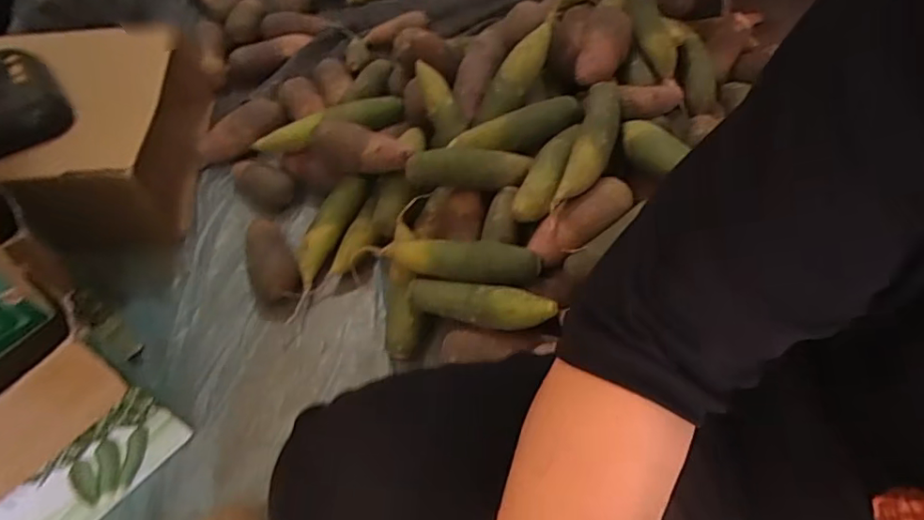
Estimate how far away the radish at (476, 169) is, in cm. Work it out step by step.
Edge pixels: (405, 164), (527, 172)
Physical size ≈ 17.3 cm
Apparent size = √((527 − 405)² + (172 − 164)²) = 122 px
Focal length ≈ 570 px
Distance = focal length × physical size / apparent size = 570 × 17.3 / 122 = 80.8 cm
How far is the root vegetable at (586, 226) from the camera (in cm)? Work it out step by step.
Edge pixels: (534, 253), (628, 185)
Physical size ≈ 15.6 cm
Apparent size = √((628 − 534)² + (253 − 185)²) = 116 px
Distance = focal length × physical size / apparent size = 570 × 15.6 / 116 = 76.7 cm
